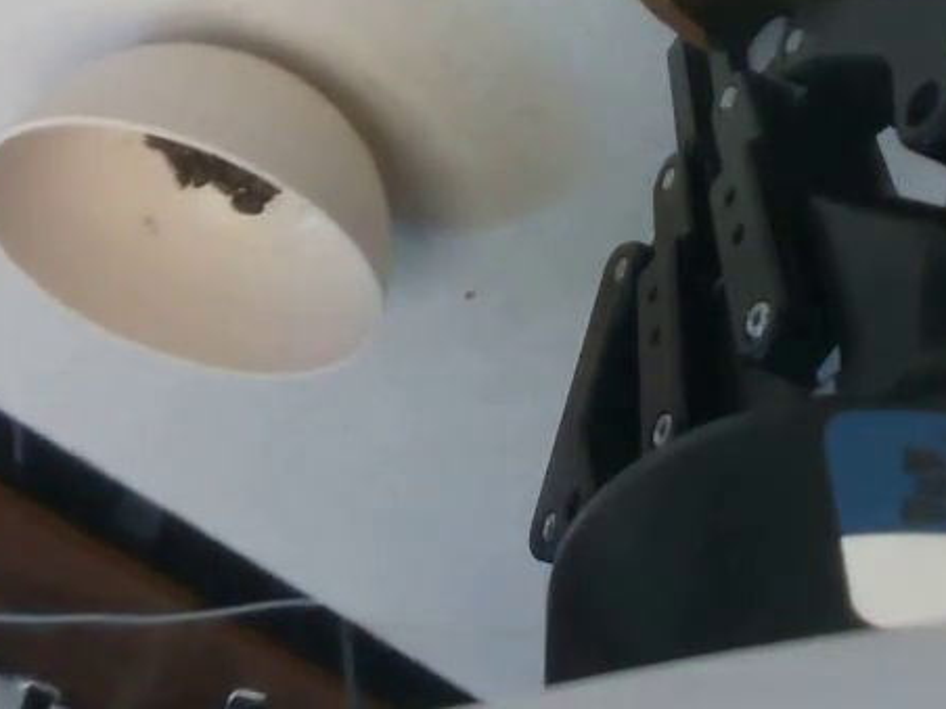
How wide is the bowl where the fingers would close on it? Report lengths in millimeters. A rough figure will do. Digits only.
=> 108
